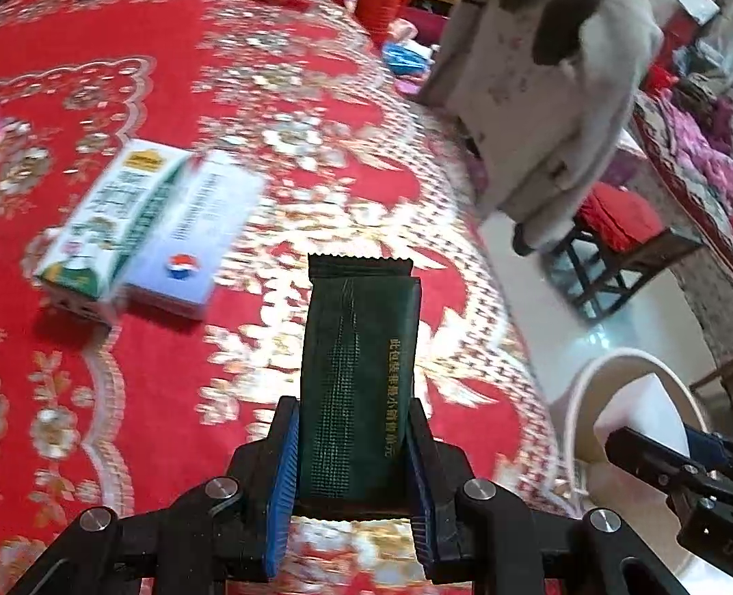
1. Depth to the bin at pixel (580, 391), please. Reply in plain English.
The camera depth at the bin at pixel (580, 391) is 33 cm.
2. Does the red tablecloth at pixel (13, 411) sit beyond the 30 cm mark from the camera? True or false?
false
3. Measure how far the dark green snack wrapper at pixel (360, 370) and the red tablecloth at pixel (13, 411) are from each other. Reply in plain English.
Measured point to point, the dark green snack wrapper at pixel (360, 370) and the red tablecloth at pixel (13, 411) are 20 cm apart.
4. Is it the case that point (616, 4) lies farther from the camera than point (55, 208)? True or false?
true
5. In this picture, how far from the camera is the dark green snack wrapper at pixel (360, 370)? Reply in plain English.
Along the camera's viewing axis, the dark green snack wrapper at pixel (360, 370) is 11 cm out.
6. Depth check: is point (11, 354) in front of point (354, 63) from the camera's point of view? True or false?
true
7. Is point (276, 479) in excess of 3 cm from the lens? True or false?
true
